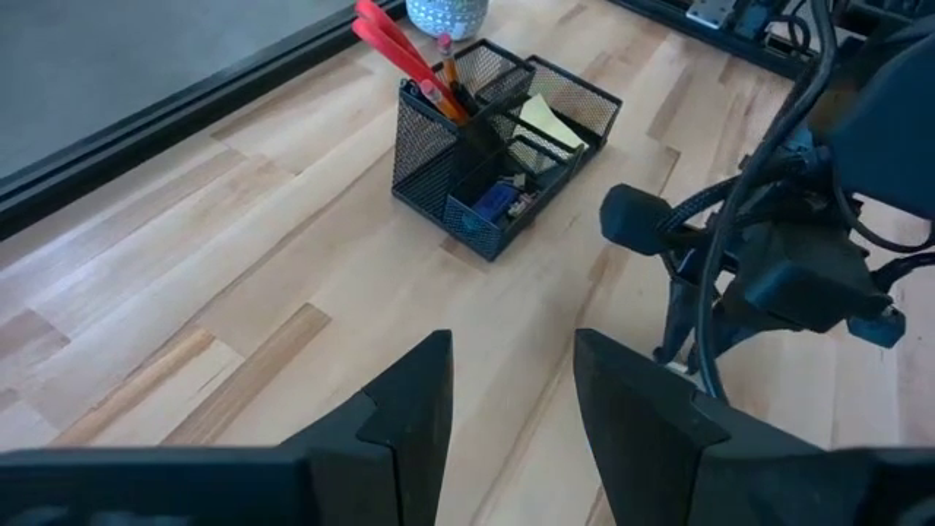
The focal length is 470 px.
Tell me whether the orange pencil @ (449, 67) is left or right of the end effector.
left
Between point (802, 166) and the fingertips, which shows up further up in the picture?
point (802, 166)
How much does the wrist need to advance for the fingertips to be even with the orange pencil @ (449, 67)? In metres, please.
~0.256 m
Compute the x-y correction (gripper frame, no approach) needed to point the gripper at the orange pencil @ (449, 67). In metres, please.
0.027 m to the left, 0.074 m up
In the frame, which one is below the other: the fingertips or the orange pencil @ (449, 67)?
the fingertips
